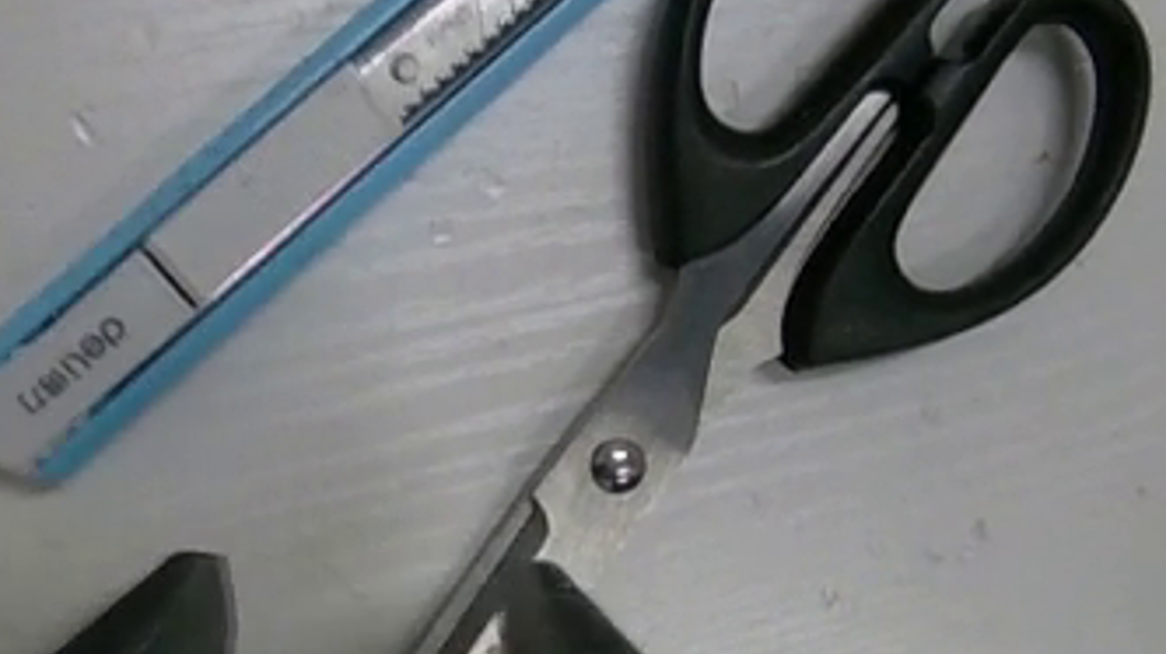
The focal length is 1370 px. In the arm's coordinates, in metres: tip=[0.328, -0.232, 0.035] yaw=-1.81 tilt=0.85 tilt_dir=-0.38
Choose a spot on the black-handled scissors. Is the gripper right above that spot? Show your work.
Black-handled scissors: pixel (877, 155)
Going straight down, the gripper lands at: (336, 554)
Error right in the image ≈ 0.071 m
Error up in the image ≈ 0.050 m
Image right, in the arm's axes = (cos(yaw), sin(yaw)) = (cos(-1.81), sin(-1.81)) = (-0.237, -0.972)
Image up, in the arm's axes = (-sin(yaw), cos(yaw)) = (0.972, -0.237)
Move = error right × image right + error up × image up = 0.071 × (-0.237, -0.972) + 0.050 × (0.972, -0.237) = (0.032, -0.081) m
New position = tip + move = (0.328, -0.232) + (0.032, -0.081) = (0.360, -0.313) m
Distance to move = √(0.032² + (-0.081)²) = 0.087 m
Lined up (within 0.02 m)? 0.087 ≥ 0.02, so no
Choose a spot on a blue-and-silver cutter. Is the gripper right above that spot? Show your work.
Blue-and-silver cutter: pixel (404, 85)
Going straight down, the gripper lands at: (336, 554)
Error right in the image ≈ 0.009 m
Error up in the image ≈ 0.058 m
Image right, in the arm's axes = (cos(yaw), sin(yaw)) = (cos(-1.81), sin(-1.81)) = (-0.237, -0.972)
Image up, in the arm's axes = (-sin(yaw), cos(yaw)) = (0.972, -0.237)
Move = error right × image right + error up × image up = 0.009 × (-0.237, -0.972) + 0.058 × (0.972, -0.237) = (0.054, -0.022) m
New position = tip + move = (0.328, -0.232) + (0.054, -0.022) = (0.382, -0.254) m
Distance to move = √(0.054² + (-0.022)²) = 0.058 m
Lined up (within 0.02 m)? 0.058 ≥ 0.02, so no
